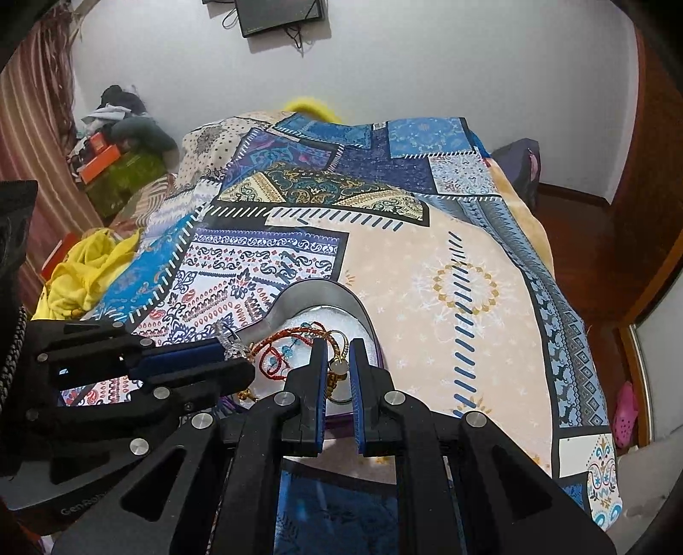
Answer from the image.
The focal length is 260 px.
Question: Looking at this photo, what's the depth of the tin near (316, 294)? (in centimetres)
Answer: 17.5

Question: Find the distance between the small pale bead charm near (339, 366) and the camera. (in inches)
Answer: 5.4

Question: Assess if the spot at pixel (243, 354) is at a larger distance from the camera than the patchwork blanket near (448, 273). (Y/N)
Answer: N

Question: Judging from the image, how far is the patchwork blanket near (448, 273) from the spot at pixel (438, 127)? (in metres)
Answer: 0.509

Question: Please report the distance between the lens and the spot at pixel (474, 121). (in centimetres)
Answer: 102.2

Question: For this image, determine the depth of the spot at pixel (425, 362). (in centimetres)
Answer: 15.2

